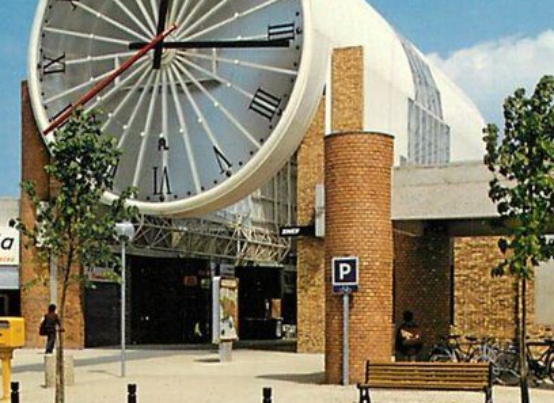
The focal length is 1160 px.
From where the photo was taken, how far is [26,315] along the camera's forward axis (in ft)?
129

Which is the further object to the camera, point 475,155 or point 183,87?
point 475,155

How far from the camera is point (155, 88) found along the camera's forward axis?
3774 centimetres

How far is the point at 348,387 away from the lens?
21267 millimetres

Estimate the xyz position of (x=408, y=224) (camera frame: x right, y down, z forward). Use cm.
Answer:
(338, 59, 2991)

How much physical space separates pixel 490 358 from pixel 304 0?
15296 millimetres

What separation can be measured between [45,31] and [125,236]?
1658 cm

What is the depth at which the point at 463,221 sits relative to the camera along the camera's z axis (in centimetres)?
3037

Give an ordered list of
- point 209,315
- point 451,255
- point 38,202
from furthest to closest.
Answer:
point 209,315
point 451,255
point 38,202

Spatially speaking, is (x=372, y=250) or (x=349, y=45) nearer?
(x=372, y=250)

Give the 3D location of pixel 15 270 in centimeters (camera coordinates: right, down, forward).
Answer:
(-923, 244, 4102)

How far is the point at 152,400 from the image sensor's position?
19.6 meters

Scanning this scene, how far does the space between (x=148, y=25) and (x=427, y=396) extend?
21790mm

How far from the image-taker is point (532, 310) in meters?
34.4

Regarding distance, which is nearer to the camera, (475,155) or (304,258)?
(304,258)

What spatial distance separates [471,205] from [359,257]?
6.59 m

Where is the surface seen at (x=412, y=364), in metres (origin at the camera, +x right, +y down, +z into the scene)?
(2.09, 2.52, 18.00)

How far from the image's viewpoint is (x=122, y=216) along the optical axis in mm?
17114

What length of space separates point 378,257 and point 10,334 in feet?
22.4

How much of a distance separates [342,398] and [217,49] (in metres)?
19.6

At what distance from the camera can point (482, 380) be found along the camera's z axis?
17286 millimetres

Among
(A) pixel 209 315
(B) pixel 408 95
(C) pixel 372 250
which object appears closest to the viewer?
(C) pixel 372 250

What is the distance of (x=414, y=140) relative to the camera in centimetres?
4340
